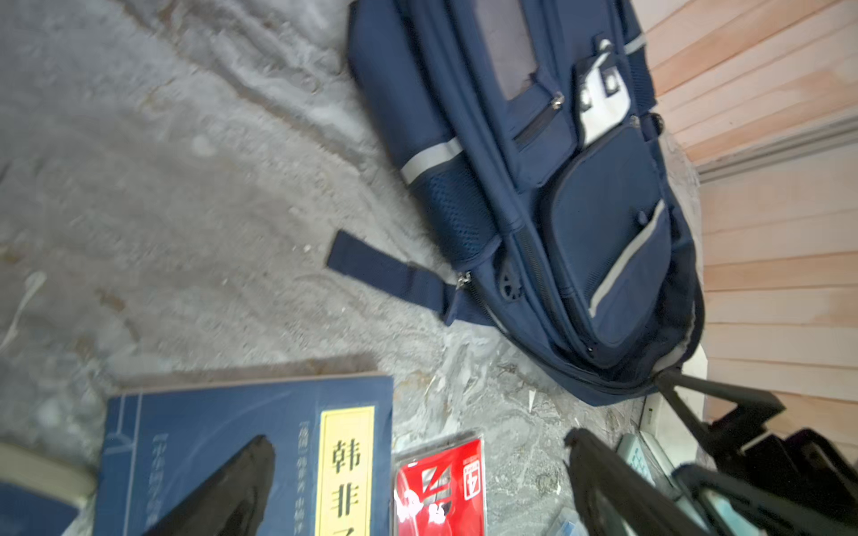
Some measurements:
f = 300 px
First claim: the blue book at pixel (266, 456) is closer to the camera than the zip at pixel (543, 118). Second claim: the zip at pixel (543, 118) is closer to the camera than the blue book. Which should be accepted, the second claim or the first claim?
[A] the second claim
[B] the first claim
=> [B]
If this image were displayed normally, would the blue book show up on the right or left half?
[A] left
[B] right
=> [A]
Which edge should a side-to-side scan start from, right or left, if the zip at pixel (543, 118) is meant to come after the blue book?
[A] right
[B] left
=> [B]
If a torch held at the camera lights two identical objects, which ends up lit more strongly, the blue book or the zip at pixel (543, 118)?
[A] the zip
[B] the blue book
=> [B]
